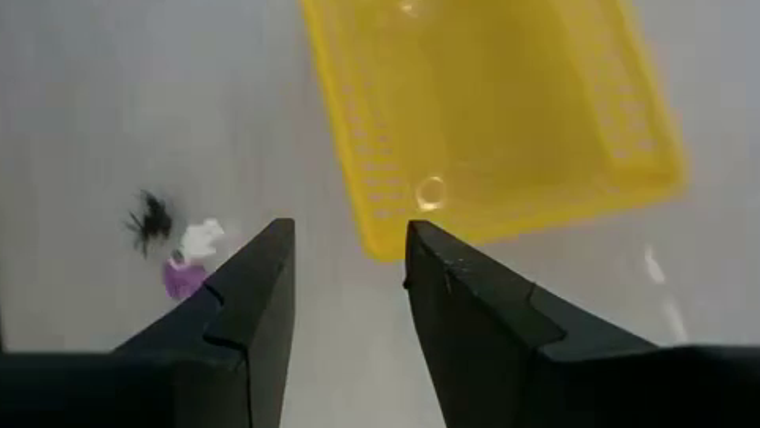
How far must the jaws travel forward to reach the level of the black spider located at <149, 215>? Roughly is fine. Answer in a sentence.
The axial distance from the jaws to the black spider located at <149, 215> is 181 mm.
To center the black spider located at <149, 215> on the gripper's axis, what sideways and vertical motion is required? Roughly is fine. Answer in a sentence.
To center the black spider located at <149, 215> on the tool axis, the gripper moves 111 mm to the left and 83 mm down.
